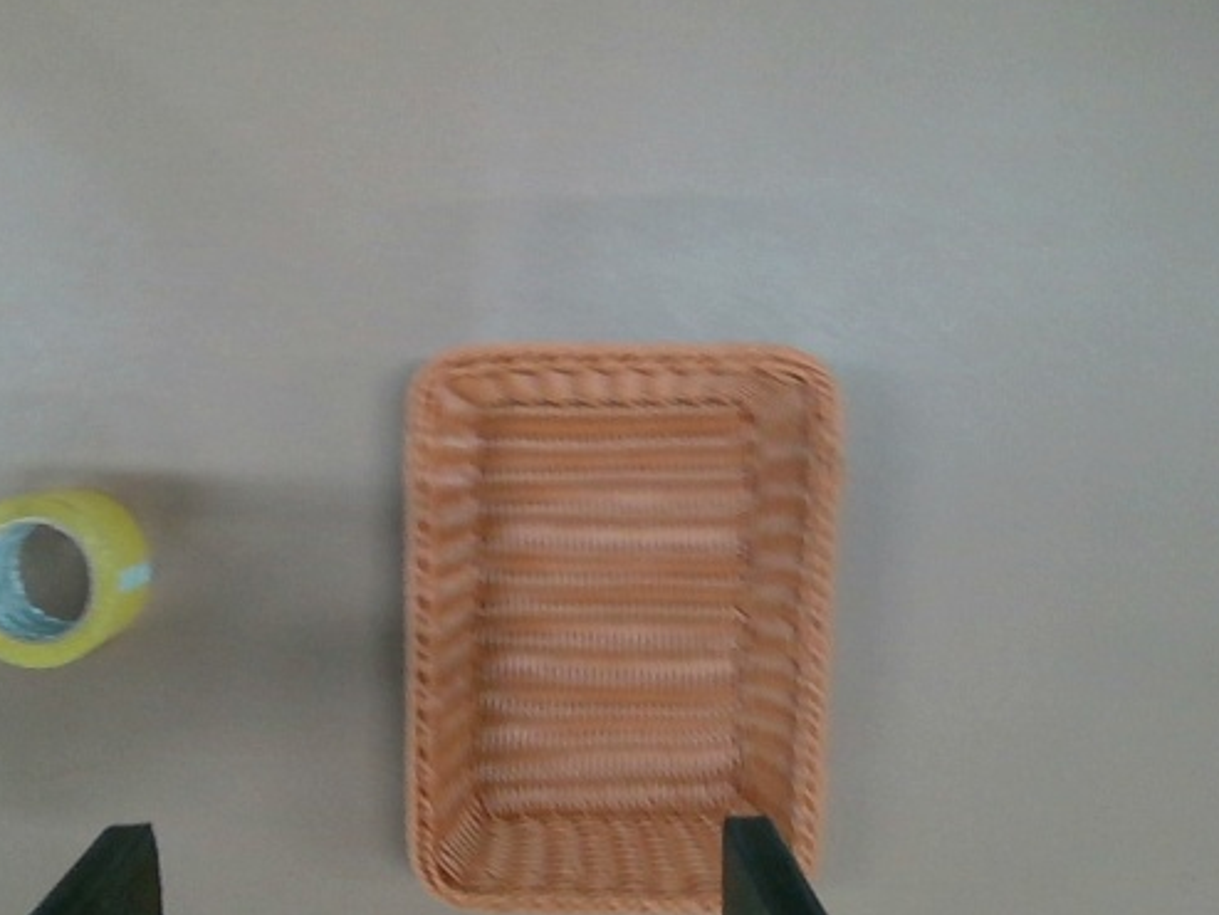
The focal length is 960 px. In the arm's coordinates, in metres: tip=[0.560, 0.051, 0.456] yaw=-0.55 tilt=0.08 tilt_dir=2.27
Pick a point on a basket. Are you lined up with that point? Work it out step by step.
Basket: at (624, 503)
Where the gripper would land: (534, 518)
Error right in the picture ≈ 0.056 m
Error up in the picture ≈ 0.010 m
Picture right, in the arm's axes = (cos(yaw), sin(yaw)) = (cos(-0.55), sin(-0.55)) = (0.853, -0.523)
Picture up, in the arm's axes = (-sin(yaw), cos(yaw)) = (0.523, 0.853)
Move = error right × picture right + error up × picture up = 0.056 × (0.853, -0.523) + 0.010 × (0.523, 0.853) = (0.053, -0.021) m
Target = tip + move = (0.560, 0.051) + (0.053, -0.021) = (0.613, 0.030) m
Length of the move = √(0.053² + (-0.021)²) = 0.057 m
Lined up (within 0.02 m)? 0.057 ≥ 0.02, so no
